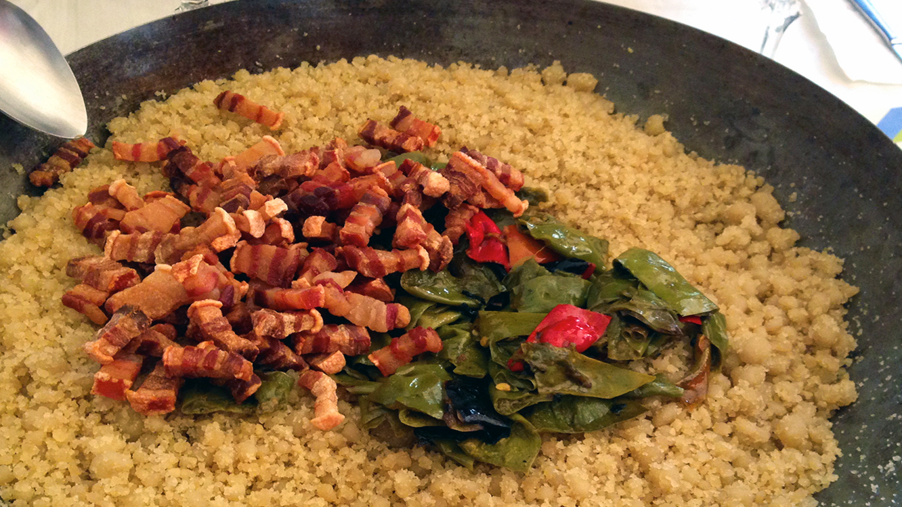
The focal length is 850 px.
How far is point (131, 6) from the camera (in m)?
0.62
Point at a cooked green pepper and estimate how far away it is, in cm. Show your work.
Location: (578, 372)
Opposite edges: (523, 359), (653, 380)
Span in the image = sqrt((653 - 523)**2 + (380 - 359)**2) = 132 px
Real span ~ 5.6 cm
Distance = focal length * real span / span in the image = 850 * 5.6 / 132 = 36.1 cm
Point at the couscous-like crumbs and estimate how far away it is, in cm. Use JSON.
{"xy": [422, 503], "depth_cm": 33.9}
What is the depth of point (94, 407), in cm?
35.7
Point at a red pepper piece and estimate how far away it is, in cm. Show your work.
Location: (571, 327)
Opposite edges: (529, 335), (611, 321)
Span in the image = sqrt((611 - 529)**2 + (335 - 321)**2) = 83 px
Real span ~ 3.6 cm
Distance = focal length * real span / span in the image = 850 * 3.6 / 83 = 36.9 cm
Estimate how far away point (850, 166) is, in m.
0.42
